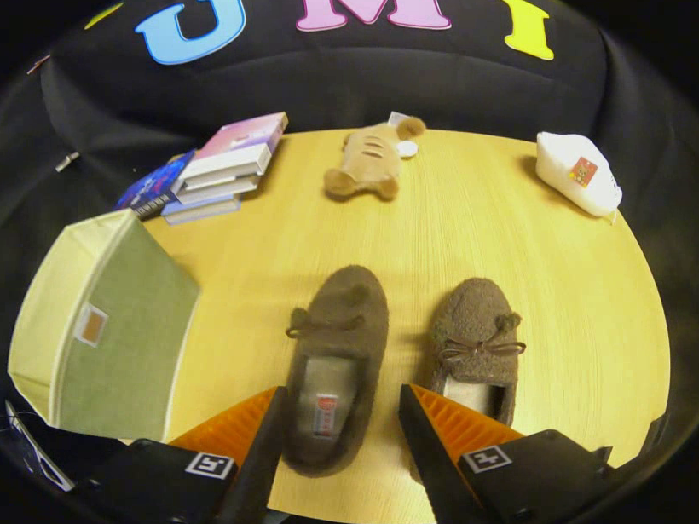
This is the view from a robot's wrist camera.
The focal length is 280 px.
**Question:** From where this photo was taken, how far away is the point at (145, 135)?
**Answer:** 683 mm

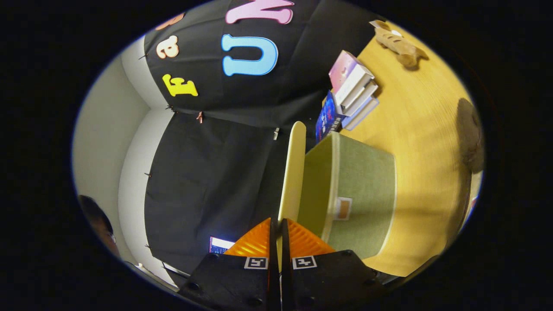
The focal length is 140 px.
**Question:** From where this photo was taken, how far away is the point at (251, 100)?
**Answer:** 945 mm

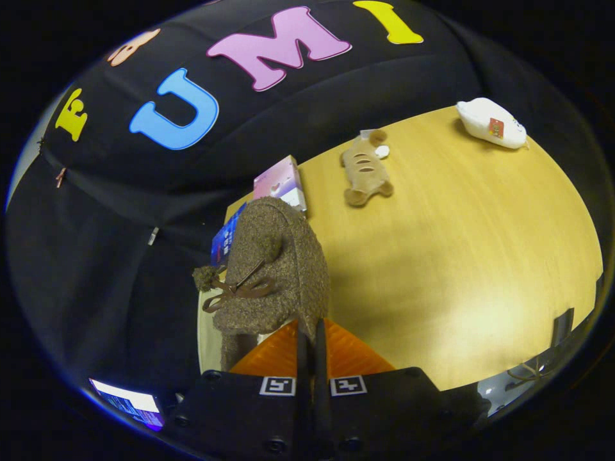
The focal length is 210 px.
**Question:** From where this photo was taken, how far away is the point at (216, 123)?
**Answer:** 597 mm

